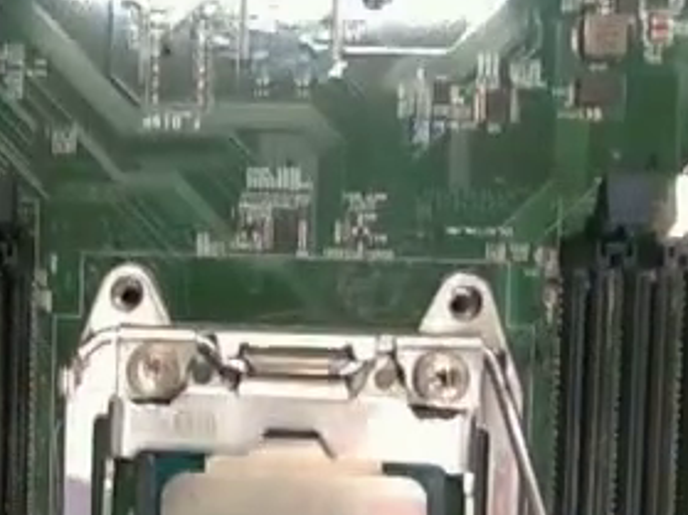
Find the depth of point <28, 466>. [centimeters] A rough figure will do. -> I'd estimate 16 centimeters.
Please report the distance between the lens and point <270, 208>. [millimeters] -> Depth: 165 millimeters.
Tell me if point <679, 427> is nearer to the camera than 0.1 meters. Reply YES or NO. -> NO.
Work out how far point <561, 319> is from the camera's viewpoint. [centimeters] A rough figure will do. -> Roughly 17 centimeters.
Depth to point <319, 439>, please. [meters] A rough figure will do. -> That's 0.16 meters.
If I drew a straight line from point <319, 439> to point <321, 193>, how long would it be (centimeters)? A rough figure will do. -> Around 4 centimeters, point to point.
